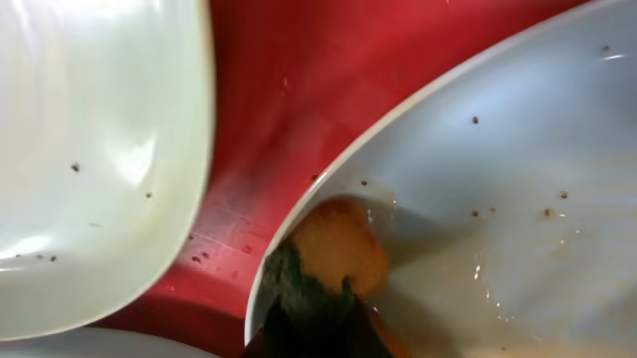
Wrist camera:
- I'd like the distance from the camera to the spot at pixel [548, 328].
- 10.9 cm.
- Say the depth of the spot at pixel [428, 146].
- 8.5 cm.
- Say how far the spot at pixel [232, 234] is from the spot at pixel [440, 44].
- 7.3 cm.
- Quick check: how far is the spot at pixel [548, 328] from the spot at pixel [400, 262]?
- 5.8 cm.
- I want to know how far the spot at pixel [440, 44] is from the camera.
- 7.1 cm.
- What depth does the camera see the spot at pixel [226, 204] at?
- 8.8 cm.
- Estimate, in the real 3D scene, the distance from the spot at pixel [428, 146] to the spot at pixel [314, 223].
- 3.6 cm.
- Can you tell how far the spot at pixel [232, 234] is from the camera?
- 9.3 cm.
